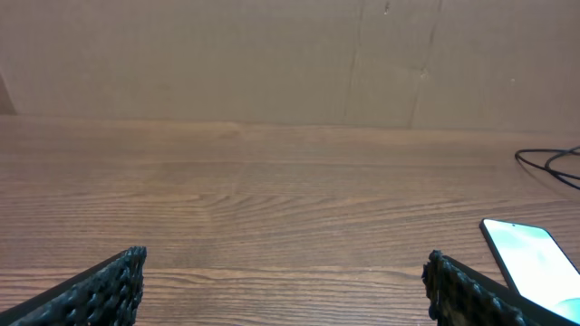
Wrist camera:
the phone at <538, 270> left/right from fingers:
25.9 centimetres right
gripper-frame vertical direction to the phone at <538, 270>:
down
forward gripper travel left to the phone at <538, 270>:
15.4 centimetres
